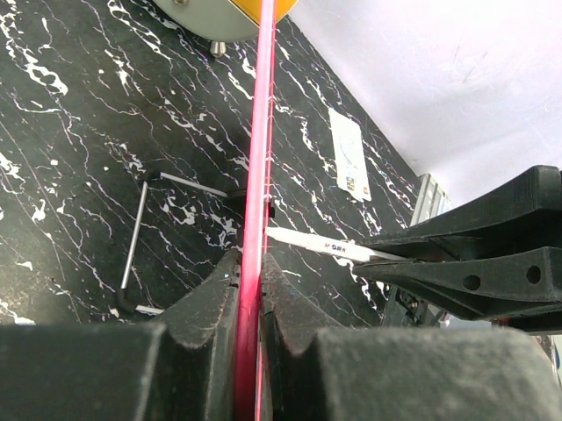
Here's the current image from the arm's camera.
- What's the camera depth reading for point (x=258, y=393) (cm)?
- The depth is 10.5 cm.
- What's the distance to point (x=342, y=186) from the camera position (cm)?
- I'd say 65.2 cm.
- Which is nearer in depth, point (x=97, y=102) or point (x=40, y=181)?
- That would be point (x=40, y=181).
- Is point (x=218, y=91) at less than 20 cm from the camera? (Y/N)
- N.
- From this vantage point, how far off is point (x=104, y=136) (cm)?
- Roughly 39.0 cm.
